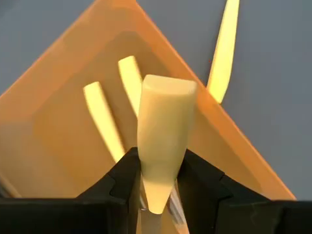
Guess how far pixel (x=128, y=42) is from the lens.
(1) 22 cm
(2) 10 cm
(3) 46 cm
(4) 97 cm
(1)

What's the depth to pixel (x=52, y=69)?
(1) 11 cm
(2) 22 cm
(2)

Need to know if pixel (x=247, y=156) is further from the camera than the pale yellow utensil seen at (x=160, y=132).
(1) No
(2) Yes
(2)

Report the depth value at pixel (x=60, y=65).
(1) 15 cm
(2) 22 cm
(2)

Depth ordering question: pixel (x=194, y=210) in front of pixel (x=53, y=164) relative to the camera?
(1) Yes
(2) No
(1)

